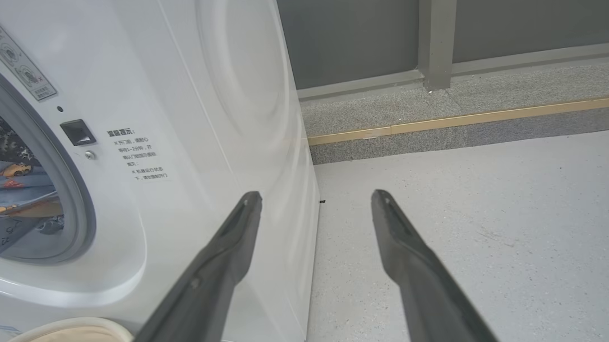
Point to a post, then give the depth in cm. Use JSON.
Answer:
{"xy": [436, 20], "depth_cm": 86.3}

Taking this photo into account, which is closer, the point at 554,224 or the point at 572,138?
the point at 554,224

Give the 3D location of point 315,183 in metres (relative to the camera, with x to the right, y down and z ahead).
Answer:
(0.033, 0.037, 0.797)

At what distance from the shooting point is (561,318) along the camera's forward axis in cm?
46.0

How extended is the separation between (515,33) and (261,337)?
121.2 centimetres

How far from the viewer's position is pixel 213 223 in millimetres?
268

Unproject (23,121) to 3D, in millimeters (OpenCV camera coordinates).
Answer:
(-248, -43, 241)

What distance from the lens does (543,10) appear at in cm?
85.8

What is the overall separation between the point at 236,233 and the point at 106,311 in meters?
0.445

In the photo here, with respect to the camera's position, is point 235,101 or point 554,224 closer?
point 235,101

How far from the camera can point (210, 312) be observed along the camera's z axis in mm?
69

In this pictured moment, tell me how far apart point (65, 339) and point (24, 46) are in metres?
0.458

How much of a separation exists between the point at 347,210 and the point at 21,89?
2.294 feet

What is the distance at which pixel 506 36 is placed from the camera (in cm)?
92.2

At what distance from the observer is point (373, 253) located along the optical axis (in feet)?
2.173

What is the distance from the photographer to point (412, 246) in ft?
0.257

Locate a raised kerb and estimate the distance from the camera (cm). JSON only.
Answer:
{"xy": [481, 117], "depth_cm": 84.6}

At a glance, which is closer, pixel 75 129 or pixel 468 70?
pixel 75 129

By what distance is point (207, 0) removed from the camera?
26.9 centimetres
